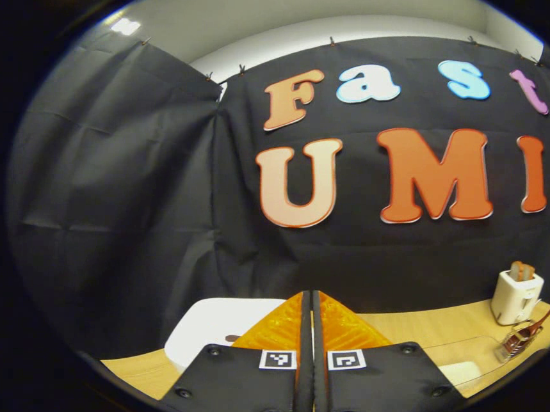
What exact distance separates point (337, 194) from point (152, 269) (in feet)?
2.294

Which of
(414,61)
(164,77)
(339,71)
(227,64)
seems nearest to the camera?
(414,61)

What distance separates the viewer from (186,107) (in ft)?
2.770

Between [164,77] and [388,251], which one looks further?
[164,77]

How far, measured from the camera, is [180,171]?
2.575 ft

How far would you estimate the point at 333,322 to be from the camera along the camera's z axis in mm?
96

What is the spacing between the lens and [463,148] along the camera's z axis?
37.2cm

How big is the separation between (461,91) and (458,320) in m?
0.834

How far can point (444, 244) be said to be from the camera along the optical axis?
433 millimetres

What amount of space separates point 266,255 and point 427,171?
0.639 metres

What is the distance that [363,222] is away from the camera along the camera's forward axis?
543 mm

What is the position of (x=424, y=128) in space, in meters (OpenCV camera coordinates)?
(0.427, -0.264, 0.441)

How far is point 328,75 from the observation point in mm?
648

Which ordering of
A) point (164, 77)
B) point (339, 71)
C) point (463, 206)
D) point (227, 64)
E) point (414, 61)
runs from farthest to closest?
point (227, 64), point (164, 77), point (339, 71), point (414, 61), point (463, 206)

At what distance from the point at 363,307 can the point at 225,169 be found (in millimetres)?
837

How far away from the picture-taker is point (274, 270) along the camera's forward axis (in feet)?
2.389

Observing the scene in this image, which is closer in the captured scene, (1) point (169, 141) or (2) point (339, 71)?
(2) point (339, 71)

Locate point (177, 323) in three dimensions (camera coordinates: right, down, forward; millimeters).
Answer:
(-400, 500, 599)

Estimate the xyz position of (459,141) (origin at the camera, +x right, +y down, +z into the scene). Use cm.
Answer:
(51.4, -21.6, 37.8)

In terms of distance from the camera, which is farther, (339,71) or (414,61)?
(339,71)

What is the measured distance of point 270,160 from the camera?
2.378 feet

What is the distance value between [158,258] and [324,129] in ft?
2.546

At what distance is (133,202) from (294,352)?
73.7 centimetres
